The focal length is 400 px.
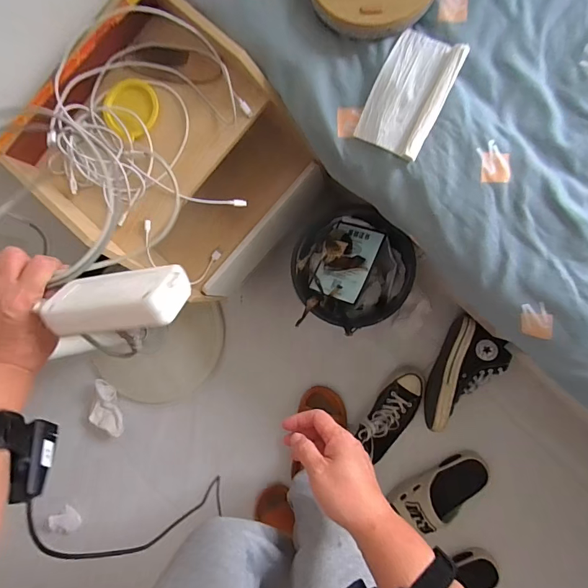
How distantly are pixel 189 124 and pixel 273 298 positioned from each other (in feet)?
1.630

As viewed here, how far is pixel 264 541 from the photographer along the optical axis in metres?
0.646

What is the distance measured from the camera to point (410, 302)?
0.980 m

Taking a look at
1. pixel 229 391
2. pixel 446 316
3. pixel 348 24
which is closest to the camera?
pixel 348 24

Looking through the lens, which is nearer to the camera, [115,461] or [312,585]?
[312,585]

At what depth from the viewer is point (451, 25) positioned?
53.8 centimetres

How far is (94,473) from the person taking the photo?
111.2cm

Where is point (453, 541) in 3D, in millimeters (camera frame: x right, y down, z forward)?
(453, 705, 1141)

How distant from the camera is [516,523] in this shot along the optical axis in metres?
1.063

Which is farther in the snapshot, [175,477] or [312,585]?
[175,477]

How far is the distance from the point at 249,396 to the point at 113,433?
378 millimetres

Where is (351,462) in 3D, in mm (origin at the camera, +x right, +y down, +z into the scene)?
(56, 162, 386)

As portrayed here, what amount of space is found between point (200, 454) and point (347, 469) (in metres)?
0.799

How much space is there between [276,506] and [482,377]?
55.7cm

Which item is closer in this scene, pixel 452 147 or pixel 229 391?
pixel 452 147

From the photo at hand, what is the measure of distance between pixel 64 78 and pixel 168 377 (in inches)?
28.29

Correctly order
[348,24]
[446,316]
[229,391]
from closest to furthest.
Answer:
1. [348,24]
2. [446,316]
3. [229,391]

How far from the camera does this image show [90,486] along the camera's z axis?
3.644 ft

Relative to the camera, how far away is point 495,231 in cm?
53.9

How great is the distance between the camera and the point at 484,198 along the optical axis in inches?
21.11

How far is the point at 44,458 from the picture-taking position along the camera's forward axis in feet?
1.257

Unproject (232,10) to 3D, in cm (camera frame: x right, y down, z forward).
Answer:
(-9.0, -41.5, 58.5)

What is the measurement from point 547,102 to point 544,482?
36.89 inches
